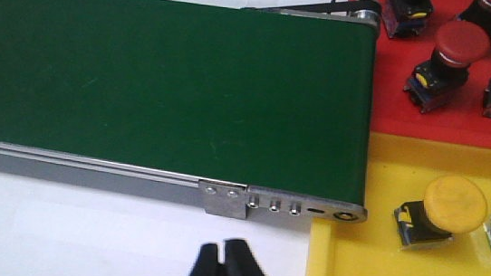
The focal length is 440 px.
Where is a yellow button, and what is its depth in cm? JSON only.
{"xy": [455, 204], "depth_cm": 28.1}
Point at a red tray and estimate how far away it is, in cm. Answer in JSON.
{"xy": [459, 122], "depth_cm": 38.6}
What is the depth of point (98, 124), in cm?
32.3
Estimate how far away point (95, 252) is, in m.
0.36
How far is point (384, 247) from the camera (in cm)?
34.7
